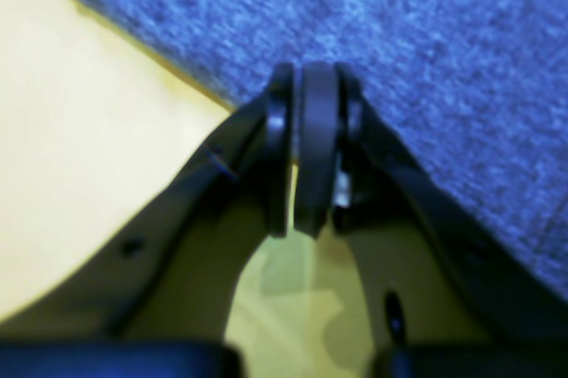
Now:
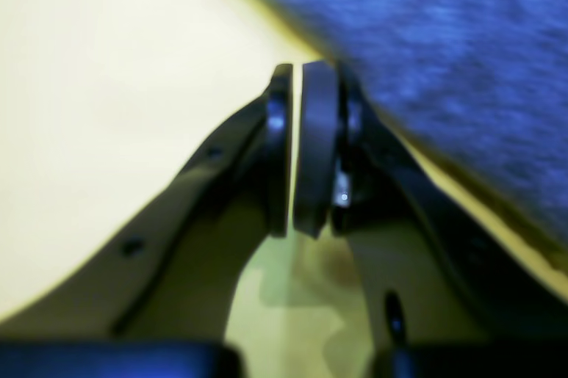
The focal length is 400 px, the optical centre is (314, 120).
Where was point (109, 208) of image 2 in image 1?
[27, 258]
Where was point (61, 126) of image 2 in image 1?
out of view
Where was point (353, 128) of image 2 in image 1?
on the gripper
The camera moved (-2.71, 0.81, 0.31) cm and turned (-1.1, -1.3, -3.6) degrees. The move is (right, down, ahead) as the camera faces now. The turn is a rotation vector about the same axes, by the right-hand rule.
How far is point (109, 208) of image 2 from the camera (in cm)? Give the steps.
Same point in image 1: (27, 258)
Lens distortion: small
Corrected for the turn = (27, 258) rotated by (1.1, 1.3, 3.6) degrees = (35, 230)
Disparity in x = 35 - 109 = -74 px
Pixels from centre = 35 - 314 = -279 px
Depth = (focal length * move right - pixels from centre * move ahead) / disparity = (400 * (-2.71) - (-279) * 0.31) / (-74) = (-1084 - (-86.49)) / (-74) = -997.51 / (-74) = 13.5 cm
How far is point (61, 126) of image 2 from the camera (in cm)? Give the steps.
Same point in image 1: out of view, so can't triangulate
Depth by eye ~ 12.9 cm
